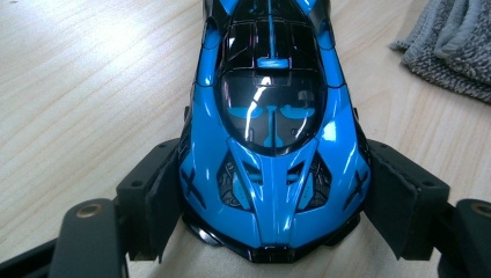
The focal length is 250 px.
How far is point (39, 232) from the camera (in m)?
0.096
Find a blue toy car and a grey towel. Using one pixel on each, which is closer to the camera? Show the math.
Blue toy car: at (275, 153), depth ≈ 7.8 cm
Grey towel: at (445, 45), depth ≈ 12.4 cm
Compare the depths: 7.8 < 12.4
Closer: blue toy car
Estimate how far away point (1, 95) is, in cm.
12.9
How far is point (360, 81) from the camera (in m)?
0.136
